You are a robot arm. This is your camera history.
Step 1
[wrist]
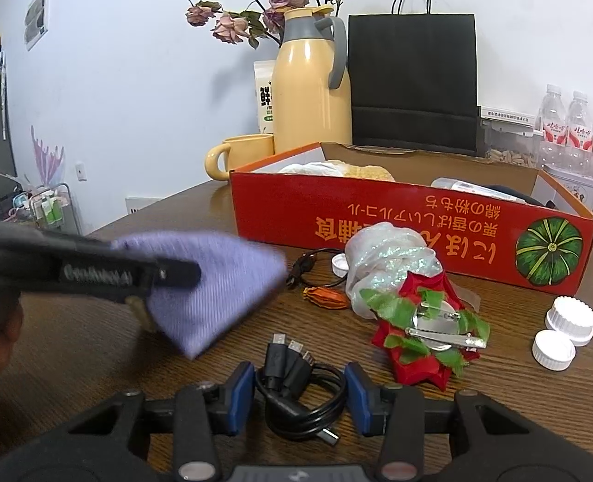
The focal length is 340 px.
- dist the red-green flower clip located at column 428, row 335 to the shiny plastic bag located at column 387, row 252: 0.06 m
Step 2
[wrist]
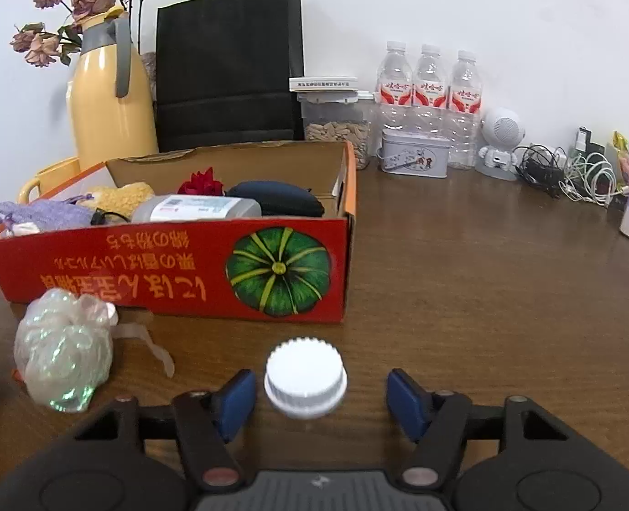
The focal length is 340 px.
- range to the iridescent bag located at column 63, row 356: 0.13 m
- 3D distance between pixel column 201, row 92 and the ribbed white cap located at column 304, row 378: 0.53 m
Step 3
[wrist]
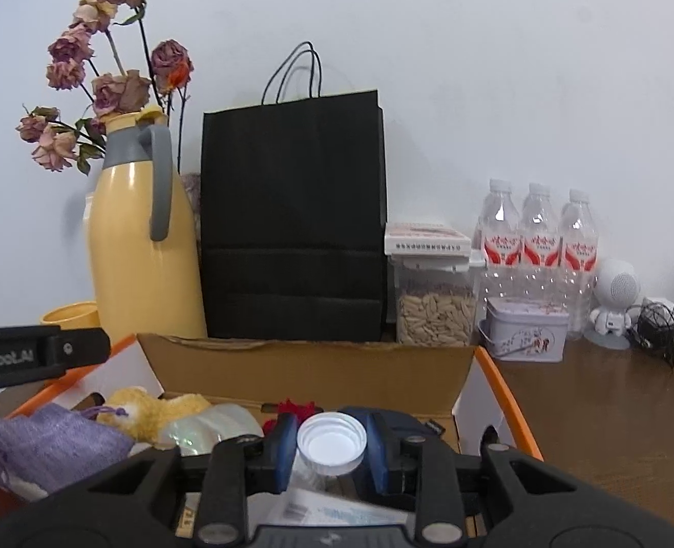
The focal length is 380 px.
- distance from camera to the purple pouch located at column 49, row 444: 0.16 m
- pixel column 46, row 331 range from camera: 0.10 m
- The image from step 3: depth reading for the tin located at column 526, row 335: 0.42 m
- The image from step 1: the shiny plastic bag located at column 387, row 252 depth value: 0.20 m
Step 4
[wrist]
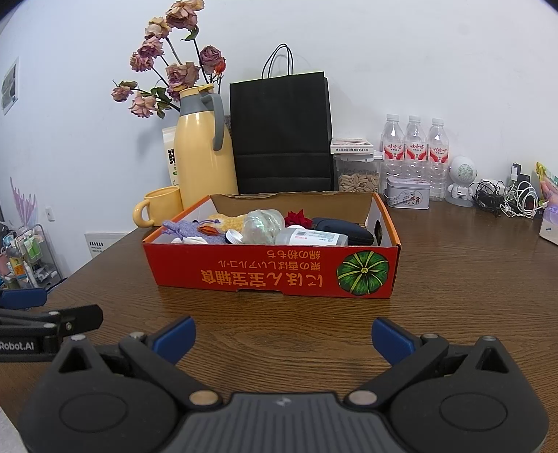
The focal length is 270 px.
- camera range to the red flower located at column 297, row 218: 0.41 m
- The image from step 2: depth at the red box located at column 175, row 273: 0.19 m
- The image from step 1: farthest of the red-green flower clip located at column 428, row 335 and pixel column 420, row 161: pixel column 420, row 161
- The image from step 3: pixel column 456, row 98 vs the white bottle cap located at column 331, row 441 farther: pixel column 456, row 98
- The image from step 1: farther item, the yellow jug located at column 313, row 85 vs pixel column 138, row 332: the yellow jug located at column 313, row 85
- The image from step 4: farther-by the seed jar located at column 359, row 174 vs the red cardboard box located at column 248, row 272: 0.29 m
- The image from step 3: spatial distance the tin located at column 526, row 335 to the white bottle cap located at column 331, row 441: 0.39 m
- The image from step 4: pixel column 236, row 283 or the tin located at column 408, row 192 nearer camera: pixel column 236, row 283
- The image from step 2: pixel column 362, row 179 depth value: 0.48 m
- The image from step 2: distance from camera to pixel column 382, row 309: 0.22 m
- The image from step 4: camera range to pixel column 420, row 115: 0.62 m
